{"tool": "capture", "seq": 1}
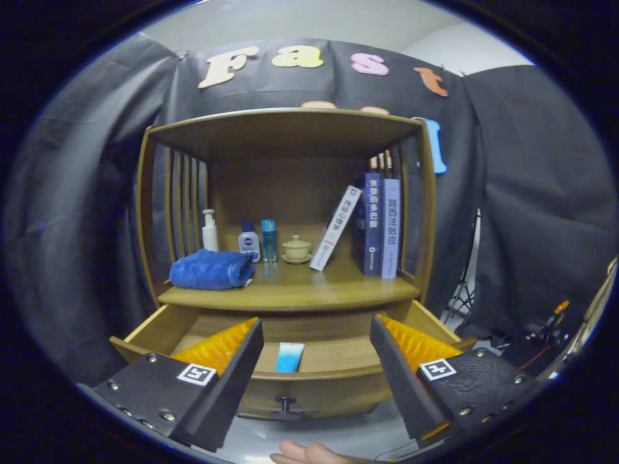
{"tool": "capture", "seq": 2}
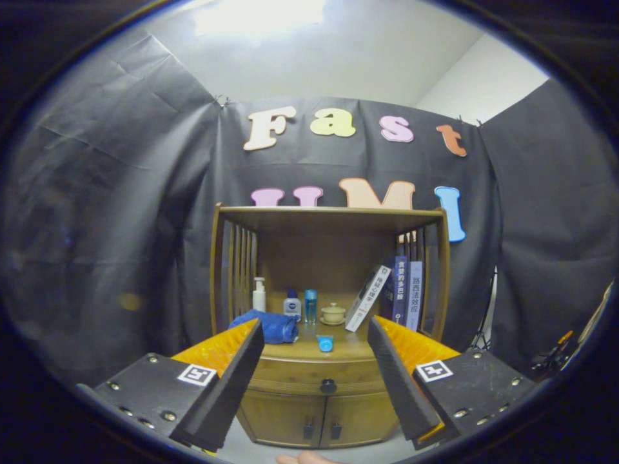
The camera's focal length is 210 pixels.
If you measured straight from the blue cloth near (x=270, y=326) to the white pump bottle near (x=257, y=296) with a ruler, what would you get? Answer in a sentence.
Measured point to point, the blue cloth near (x=270, y=326) and the white pump bottle near (x=257, y=296) are 197 millimeters apart.
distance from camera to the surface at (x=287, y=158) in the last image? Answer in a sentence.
The picture puts the surface at (x=287, y=158) in the last image at a depth of 996 millimeters.
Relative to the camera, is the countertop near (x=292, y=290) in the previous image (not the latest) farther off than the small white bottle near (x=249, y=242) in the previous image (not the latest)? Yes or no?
no
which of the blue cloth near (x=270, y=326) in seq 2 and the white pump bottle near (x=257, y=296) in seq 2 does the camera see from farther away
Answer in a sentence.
Of the blue cloth near (x=270, y=326) in seq 2 and the white pump bottle near (x=257, y=296) in seq 2, the one with the larger depth is the white pump bottle.
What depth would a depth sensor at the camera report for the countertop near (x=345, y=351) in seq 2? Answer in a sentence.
Seen from the camera, the countertop near (x=345, y=351) in seq 2 lies at a depth of 441 millimeters.
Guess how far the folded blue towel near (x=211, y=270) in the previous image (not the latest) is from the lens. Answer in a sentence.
The z-distance from the camera to the folded blue towel near (x=211, y=270) in the previous image (not the latest) is 387 millimeters.
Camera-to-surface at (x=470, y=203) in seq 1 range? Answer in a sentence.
The surface at (x=470, y=203) in seq 1 lies at roughly 787 millimeters from the camera.
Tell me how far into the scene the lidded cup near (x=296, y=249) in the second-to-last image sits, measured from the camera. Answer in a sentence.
The distance from the camera to the lidded cup near (x=296, y=249) in the second-to-last image is 601 millimeters.
